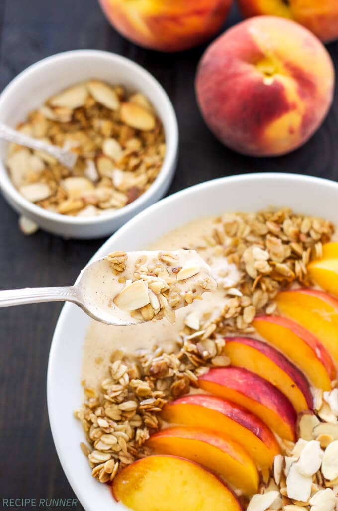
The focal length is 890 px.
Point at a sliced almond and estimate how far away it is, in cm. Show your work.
Location: (70, 97)
Edge pixels: (49, 103), (87, 92)
Size in pixels = √((87 − 49)² + (103 − 92)²) = 40 px
Actual size ≈ 2.2 cm
Depth = focal length × actual size / size in pixels = 890 × 2.2 / 40 = 49.0 cm
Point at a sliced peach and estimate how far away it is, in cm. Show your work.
Location: (225, 423)
Edge pixels: (172, 401), (279, 448)
Size in pixels = √((279 − 172)² + (448 − 401)²) = 117 px
Actual size ≈ 5.3 cm
Depth = focal length × actual size / size in pixels = 890 × 5.3 / 117 = 40.3 cm
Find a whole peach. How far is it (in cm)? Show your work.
Location: (265, 86)
Edge pixels: (222, 141), (306, 30)
Size in pixels = √((306 − 222)² + (141 − 30)²) = 139 px
Actual size ≈ 7.2 cm
Depth = focal length × actual size / size in pixels = 890 × 7.2 / 139 = 46.1 cm
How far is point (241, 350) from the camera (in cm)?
42.0
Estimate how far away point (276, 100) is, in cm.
44.8
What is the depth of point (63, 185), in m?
0.484
